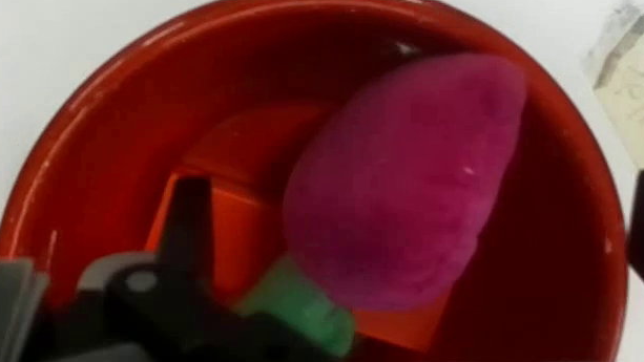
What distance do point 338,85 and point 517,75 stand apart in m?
0.06

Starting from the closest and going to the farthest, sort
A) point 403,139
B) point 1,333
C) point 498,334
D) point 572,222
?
point 1,333 → point 403,139 → point 572,222 → point 498,334

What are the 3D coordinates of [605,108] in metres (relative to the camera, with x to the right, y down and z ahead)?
(0.090, -0.023, 0.248)

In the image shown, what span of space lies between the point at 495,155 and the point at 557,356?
0.212 feet

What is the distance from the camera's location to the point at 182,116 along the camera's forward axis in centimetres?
21.6

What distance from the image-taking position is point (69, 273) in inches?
8.02

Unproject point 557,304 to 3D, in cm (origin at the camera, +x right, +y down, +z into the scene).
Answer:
(6.3, 3.3, 21.3)

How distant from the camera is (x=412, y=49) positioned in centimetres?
19.2

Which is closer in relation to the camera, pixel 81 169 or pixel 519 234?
pixel 81 169

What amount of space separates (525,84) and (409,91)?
1.08 inches

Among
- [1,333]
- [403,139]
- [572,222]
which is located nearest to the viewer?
[1,333]

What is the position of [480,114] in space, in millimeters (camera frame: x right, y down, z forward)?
(36, -15, 178)

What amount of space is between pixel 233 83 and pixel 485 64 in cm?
7.1

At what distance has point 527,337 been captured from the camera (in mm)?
219

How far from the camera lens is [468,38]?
0.18 metres

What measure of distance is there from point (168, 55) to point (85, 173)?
0.136 ft

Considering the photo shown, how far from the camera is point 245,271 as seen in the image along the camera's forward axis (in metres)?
0.23

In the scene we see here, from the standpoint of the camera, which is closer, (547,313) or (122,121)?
(122,121)

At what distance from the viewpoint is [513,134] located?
185mm

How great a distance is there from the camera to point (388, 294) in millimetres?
187

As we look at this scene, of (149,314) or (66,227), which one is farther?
(66,227)

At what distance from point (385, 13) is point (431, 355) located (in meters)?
0.11

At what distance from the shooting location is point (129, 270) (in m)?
0.12
